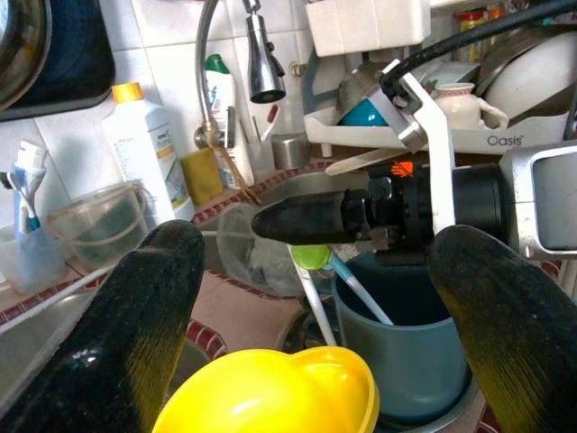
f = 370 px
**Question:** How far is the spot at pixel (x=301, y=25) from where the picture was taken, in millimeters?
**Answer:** 847

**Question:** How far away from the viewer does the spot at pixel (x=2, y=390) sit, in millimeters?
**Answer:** 432

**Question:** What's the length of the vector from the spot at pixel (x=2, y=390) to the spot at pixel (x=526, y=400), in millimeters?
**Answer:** 561

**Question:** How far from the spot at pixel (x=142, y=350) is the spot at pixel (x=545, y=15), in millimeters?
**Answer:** 193

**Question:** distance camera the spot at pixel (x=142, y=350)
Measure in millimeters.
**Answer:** 64

